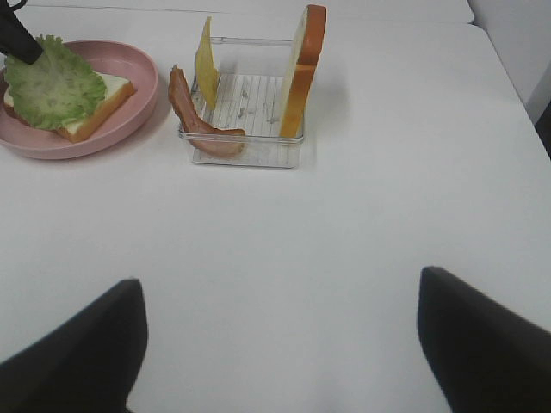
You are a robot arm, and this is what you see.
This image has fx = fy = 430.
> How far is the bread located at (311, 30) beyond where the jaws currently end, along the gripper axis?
Estimated 35.2 cm.
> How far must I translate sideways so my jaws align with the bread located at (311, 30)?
Approximately 4.2 cm to the right.
